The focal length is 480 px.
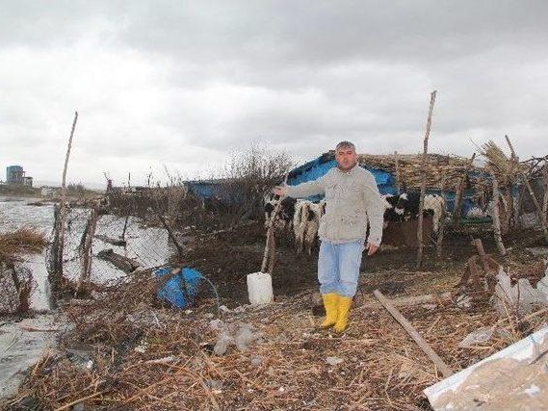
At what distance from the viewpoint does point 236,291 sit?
8.28 meters

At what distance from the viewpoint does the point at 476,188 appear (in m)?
12.6

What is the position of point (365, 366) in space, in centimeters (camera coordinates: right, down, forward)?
(77, 135, 402)

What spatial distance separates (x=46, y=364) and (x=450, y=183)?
37.0 ft

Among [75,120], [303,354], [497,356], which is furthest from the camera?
[75,120]

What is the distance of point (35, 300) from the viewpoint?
26.8 ft

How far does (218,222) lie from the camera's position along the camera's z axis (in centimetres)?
1813

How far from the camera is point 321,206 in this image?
11.7m

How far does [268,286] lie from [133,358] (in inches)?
105

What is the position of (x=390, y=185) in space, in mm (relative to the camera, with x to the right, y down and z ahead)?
(3437, -596, 14091)

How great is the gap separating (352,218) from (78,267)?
7.83 m

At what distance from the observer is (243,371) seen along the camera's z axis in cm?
411

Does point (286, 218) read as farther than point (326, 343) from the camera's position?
Yes

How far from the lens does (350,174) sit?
193 inches

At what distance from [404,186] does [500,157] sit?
2928 millimetres

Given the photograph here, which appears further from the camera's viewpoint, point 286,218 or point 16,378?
point 286,218

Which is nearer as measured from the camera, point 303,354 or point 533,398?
point 533,398

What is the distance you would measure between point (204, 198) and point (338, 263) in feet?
58.8

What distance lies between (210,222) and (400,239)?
343 inches

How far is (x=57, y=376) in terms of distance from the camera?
12.9 feet

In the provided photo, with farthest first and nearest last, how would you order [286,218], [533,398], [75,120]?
[286,218], [75,120], [533,398]

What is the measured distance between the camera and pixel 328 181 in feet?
16.5

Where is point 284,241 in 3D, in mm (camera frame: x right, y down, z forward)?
(286, 954, 12864)
